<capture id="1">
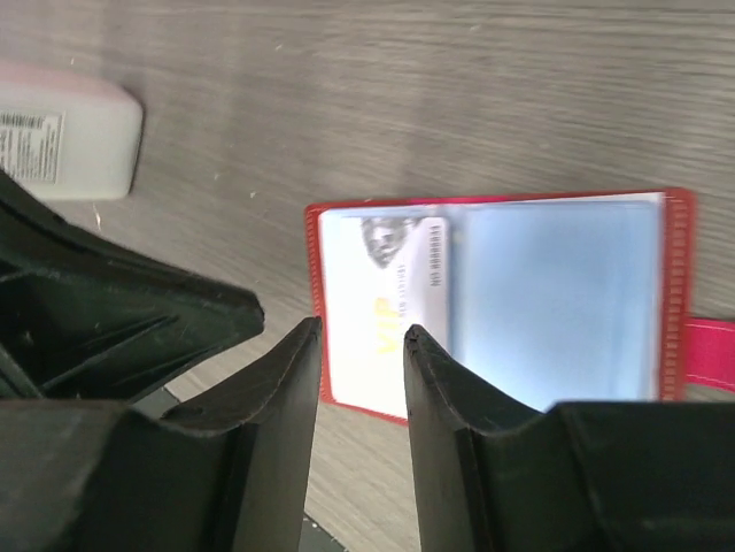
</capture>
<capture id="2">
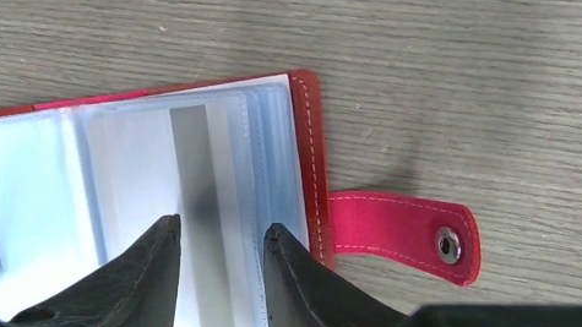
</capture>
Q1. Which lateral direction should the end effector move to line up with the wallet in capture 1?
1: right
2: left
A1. 1: right

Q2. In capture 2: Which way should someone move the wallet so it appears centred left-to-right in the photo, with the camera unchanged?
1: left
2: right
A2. 2: right

